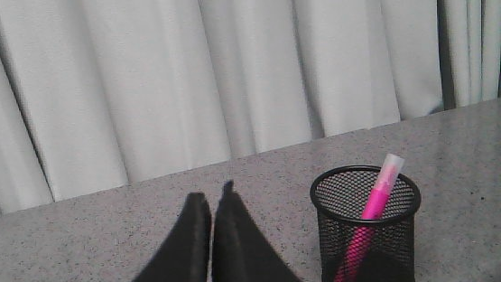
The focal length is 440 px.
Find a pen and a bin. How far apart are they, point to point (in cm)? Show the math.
Pen: at (372, 207), depth: about 39.0 cm
Bin: at (393, 279), depth: about 37.4 cm
Difference across the image: about 5.7 cm
Depth difference = 39.0 - 37.4 = 1.6 cm
Distance = sqrt(difference across the image^2 + depth difference^2) = sqrt(5.7^2 + 1.6^2) = 5.9 cm
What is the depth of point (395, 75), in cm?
75.0
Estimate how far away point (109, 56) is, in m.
0.63
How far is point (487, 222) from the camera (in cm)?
46.7
